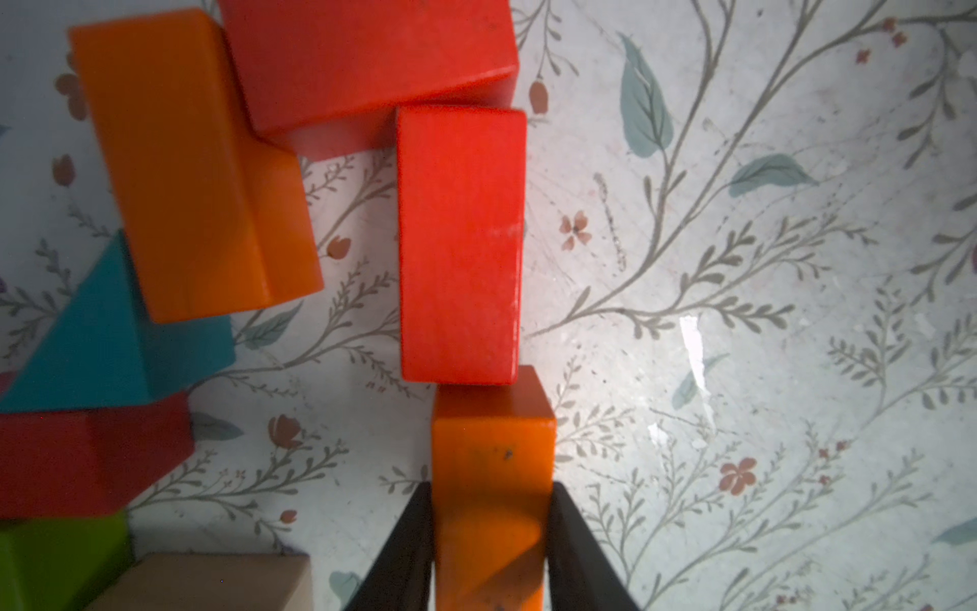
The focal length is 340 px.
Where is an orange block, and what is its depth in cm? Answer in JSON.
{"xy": [491, 449], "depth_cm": 8.0}
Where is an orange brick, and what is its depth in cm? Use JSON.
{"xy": [196, 175], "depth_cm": 7.5}
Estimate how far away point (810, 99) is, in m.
0.102
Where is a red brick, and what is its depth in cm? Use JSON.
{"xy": [459, 244], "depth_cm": 7.9}
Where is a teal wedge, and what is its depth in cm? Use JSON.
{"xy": [106, 338], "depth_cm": 8.0}
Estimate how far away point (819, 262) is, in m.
0.110
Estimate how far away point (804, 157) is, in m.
0.105
